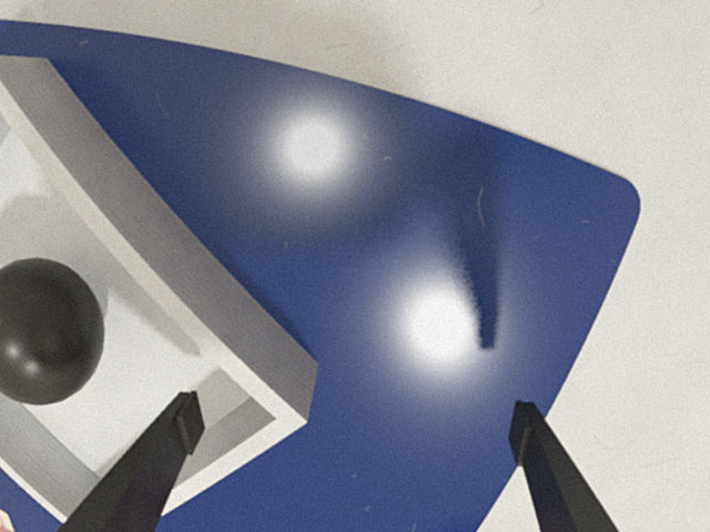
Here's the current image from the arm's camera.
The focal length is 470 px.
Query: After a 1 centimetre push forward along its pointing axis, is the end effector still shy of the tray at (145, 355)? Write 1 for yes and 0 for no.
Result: 1
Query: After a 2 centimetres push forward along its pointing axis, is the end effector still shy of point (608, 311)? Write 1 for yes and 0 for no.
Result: 1
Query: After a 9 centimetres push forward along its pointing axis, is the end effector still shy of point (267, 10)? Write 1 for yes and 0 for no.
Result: 0
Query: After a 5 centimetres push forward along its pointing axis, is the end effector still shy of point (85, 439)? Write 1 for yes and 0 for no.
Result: 0
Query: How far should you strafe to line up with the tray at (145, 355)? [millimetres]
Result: Maybe 91 millimetres to the left.
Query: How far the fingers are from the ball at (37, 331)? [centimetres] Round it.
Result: About 11 centimetres.
